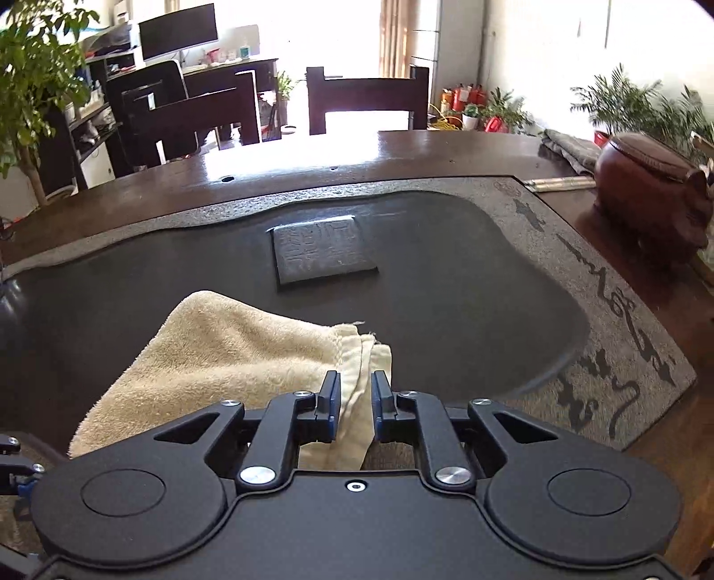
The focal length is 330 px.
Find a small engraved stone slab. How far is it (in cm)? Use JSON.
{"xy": [321, 248], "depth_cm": 31.5}
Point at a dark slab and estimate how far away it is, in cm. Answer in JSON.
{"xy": [472, 321], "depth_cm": 25.2}
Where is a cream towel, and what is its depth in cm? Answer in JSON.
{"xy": [217, 349], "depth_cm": 20.7}
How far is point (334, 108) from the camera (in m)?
0.899
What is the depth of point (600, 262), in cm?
31.3
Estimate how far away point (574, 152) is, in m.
0.516
